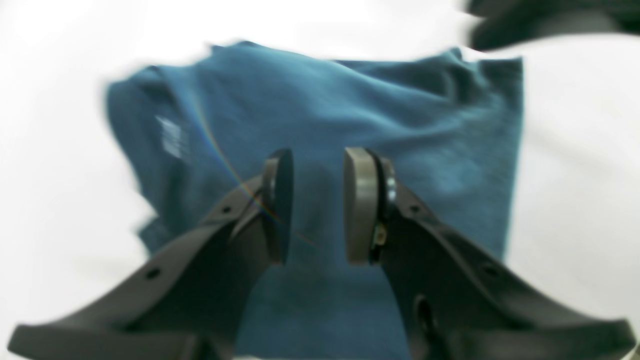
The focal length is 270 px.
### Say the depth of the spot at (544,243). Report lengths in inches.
Approximately 7.0 inches.

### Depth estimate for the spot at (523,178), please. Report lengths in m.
Approximately 0.179 meters.

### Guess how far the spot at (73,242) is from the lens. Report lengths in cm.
Approximately 24.2 centimeters.

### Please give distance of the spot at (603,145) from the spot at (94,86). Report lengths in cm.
Approximately 37.7 centimeters.

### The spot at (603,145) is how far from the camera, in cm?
Approximately 17.0 centimeters.

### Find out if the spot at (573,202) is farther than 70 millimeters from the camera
Yep.

